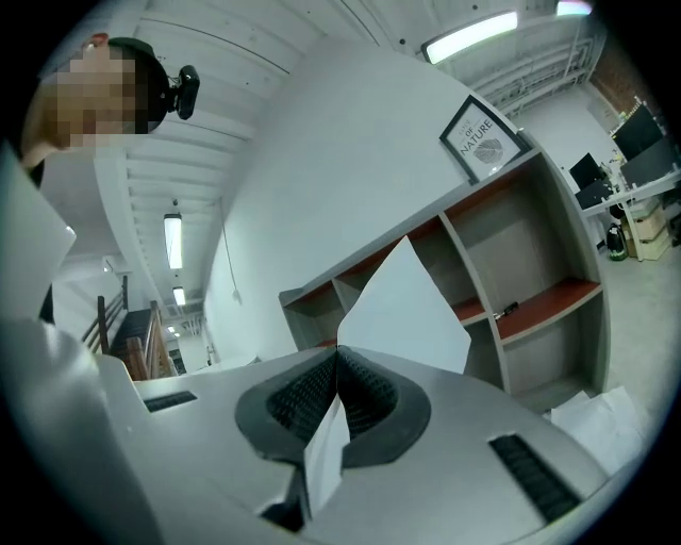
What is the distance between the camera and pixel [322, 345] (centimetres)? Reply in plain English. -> 61.4 cm, roughly.
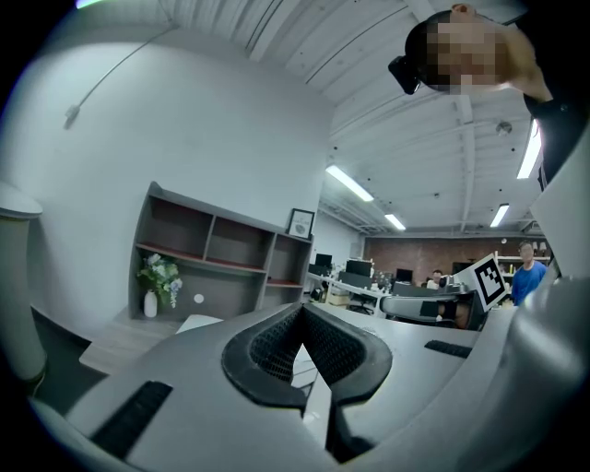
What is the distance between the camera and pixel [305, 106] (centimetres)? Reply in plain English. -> 101.4 cm, roughly.
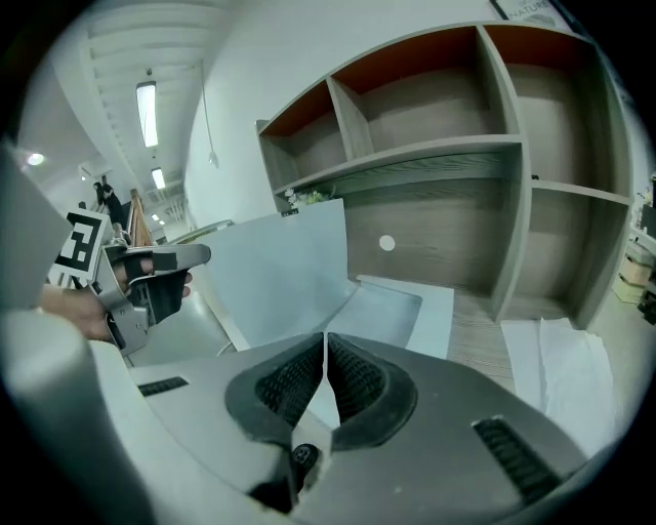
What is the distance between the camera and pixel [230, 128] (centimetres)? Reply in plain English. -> 70.6 cm, roughly.
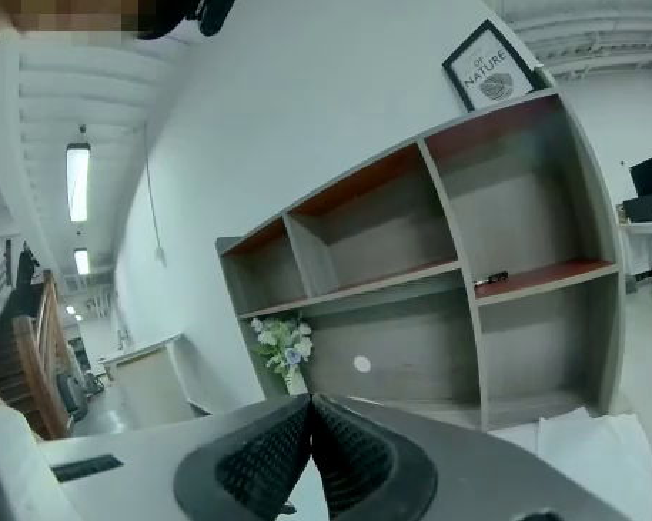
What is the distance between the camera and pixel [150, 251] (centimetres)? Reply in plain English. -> 144.7 cm, roughly.
